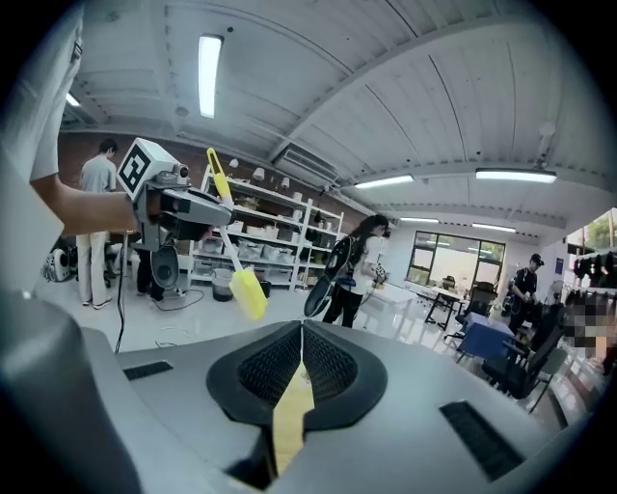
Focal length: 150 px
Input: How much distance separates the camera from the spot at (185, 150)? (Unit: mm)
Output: It's 2088 millimeters away.
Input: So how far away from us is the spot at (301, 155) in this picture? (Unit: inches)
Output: Estimated at 98 inches.
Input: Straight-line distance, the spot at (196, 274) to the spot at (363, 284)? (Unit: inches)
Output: approx 102 inches
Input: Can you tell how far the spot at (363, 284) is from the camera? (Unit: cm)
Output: About 122 centimeters.
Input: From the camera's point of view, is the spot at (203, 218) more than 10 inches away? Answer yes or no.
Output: no
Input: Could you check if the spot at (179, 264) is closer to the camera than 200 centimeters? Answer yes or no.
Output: no
